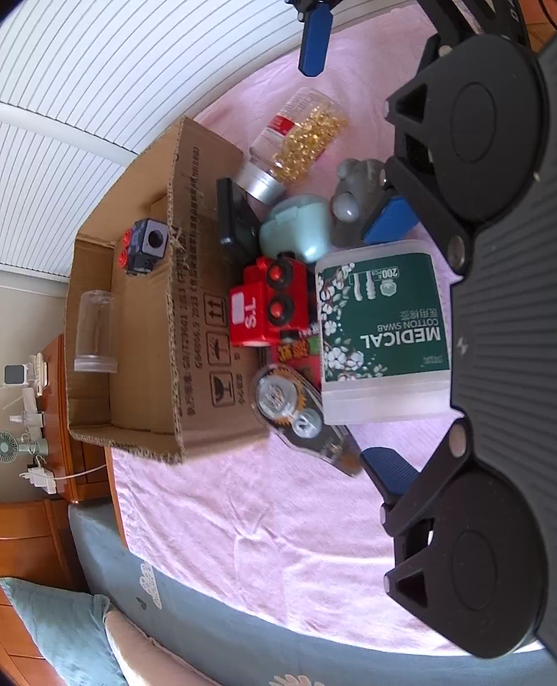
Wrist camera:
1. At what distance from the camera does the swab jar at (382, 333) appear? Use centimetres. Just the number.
11.9
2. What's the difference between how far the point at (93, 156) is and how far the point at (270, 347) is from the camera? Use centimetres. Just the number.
33.1
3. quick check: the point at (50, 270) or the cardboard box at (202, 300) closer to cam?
cardboard box at (202, 300)
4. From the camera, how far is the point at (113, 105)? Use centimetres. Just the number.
40.4
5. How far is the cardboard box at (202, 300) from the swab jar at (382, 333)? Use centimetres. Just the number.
11.4
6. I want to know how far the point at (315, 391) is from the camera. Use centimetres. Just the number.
18.4
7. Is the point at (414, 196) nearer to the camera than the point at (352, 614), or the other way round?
point at (414, 196)
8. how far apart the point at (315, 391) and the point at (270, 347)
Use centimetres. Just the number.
4.8
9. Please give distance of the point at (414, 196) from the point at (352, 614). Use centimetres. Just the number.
25.1
